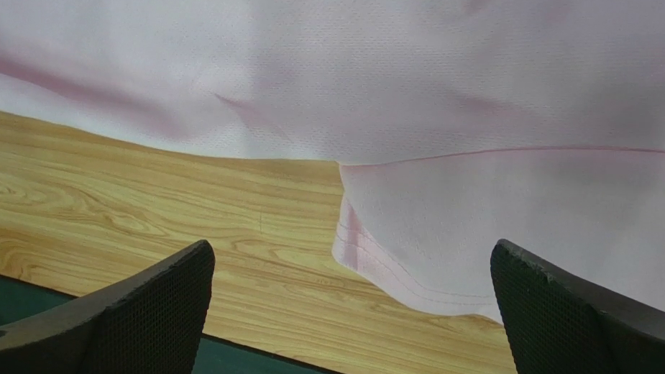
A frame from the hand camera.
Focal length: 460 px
What's the depth of point (274, 73) in this frame?
From where the picture was taken, point (274, 73) is about 20.7 centimeters away.
Which of point (322, 282) and point (136, 369) is the camera farther from?
Of point (322, 282) and point (136, 369), the more distant from the viewpoint is point (322, 282).
Find the distance between point (67, 172) and the camera.
Along the camera's viewing axis, point (67, 172) is 29.3 centimeters out.
checking depth order, point (372, 354) or point (538, 42) nearer the camera?
Comparing how far point (372, 354) and point (538, 42) are from the camera, the nearer is point (538, 42).
Point (274, 73) to point (67, 172), how far?
As the crow flies, point (274, 73) to point (67, 172) is 16.8 centimeters.
What's the distance to point (171, 145) from the camera position?
Point (171, 145) has a depth from the camera of 24.9 centimeters.
Could you work out the distance between point (372, 354) and point (136, 369)?
The distance separating point (372, 354) and point (136, 369) is roughly 17.5 centimeters.
How much distance lies between point (538, 42) and point (171, 145), point to point?
Going straight from point (538, 42) to point (171, 145) covers 18.3 centimeters.
